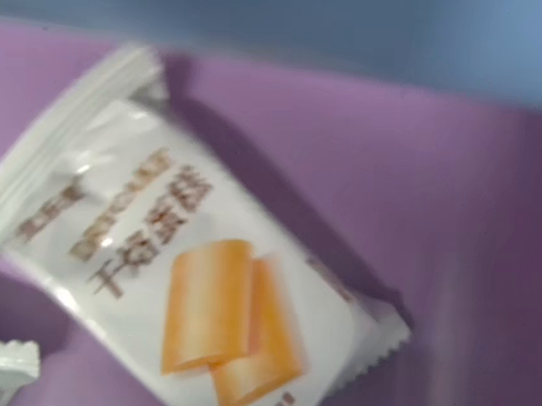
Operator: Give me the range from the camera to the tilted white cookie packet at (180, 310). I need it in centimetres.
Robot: 9.3 cm
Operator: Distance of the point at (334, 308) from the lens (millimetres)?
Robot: 101 mm
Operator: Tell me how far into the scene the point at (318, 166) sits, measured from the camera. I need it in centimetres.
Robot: 11.9 cm
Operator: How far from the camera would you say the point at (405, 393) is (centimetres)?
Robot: 11.6 cm
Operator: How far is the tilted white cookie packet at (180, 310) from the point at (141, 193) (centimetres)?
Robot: 2.6 cm
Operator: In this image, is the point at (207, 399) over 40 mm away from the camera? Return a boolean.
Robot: true
